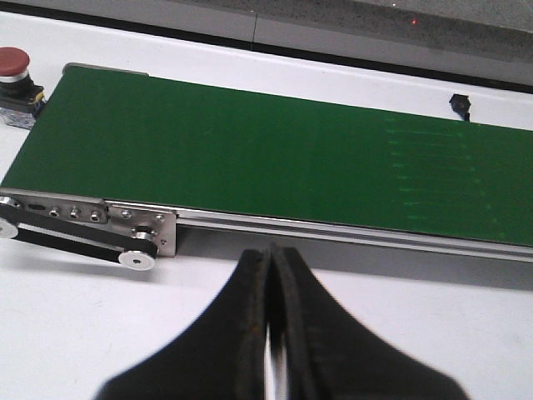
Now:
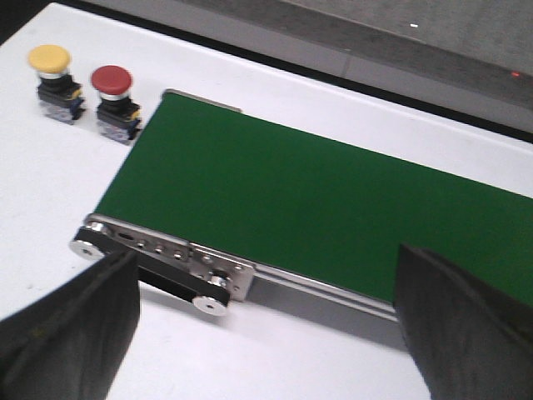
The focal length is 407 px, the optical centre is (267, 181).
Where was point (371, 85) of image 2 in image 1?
[280, 45]
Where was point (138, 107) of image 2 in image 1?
[42, 88]
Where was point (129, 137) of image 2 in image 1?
[35, 121]
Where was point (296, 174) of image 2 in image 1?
[208, 126]
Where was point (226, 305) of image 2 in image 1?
[154, 257]
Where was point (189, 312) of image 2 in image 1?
[120, 276]
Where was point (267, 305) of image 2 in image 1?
[200, 256]
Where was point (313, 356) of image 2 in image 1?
hidden
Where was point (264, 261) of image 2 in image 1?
[183, 206]
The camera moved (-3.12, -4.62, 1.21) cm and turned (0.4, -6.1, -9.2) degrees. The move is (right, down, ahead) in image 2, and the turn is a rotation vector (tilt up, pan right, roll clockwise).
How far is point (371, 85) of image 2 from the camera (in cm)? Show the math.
Match in image 1: (280, 45)
Lens distortion: small
With the camera's turn undone = (280, 45) rotated by (-0.4, 6.1, 9.2) degrees = (345, 54)
Disparity in y = 54 - 85 = -31 px
Pixels from centre = 54 - 181 = -127 px
Depth = (focal length * move down - pixels from centre * move ahead) / disparity = (407 * (-4.62) - (-127) * 1.21) / (-31) = (-1880.34 - (-153.67)) / (-31) = -1726.67 / (-31) = 55.7 cm
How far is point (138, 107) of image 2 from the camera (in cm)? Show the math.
Match in image 1: (42, 88)
Lens distortion: small
With the camera's turn undone = (42, 88) rotated by (-0.4, 6.1, 9.2) degrees = (112, 66)
Disparity in y = 66 - 107 = -41 px
Pixels from centre = 66 - 181 = -115 px
Depth = (focal length * move down - pixels from centre * move ahead) / disparity = (407 * (-4.62) - (-115) * 1.21) / (-41) = (-1880.34 - (-139.15)) / (-41) = -1741.19 / (-41) = 42.5 cm
